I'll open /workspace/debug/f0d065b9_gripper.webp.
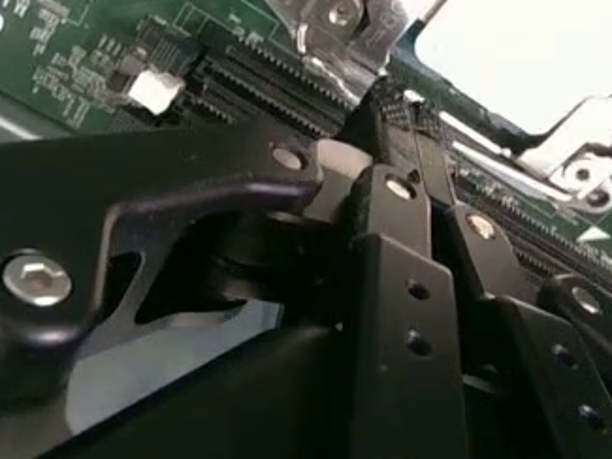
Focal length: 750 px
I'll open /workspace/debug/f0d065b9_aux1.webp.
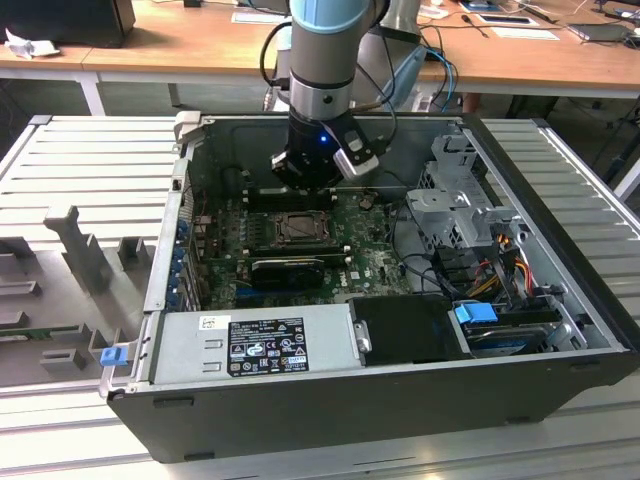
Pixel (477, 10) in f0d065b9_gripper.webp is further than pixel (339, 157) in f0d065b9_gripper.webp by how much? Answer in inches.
0.8

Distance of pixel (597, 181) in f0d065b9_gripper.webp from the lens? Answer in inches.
6.9

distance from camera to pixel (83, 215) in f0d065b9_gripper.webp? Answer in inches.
3.2

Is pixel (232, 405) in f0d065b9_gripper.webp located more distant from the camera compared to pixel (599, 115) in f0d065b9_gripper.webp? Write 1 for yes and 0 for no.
0

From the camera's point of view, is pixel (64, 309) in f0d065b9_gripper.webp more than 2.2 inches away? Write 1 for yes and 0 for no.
1

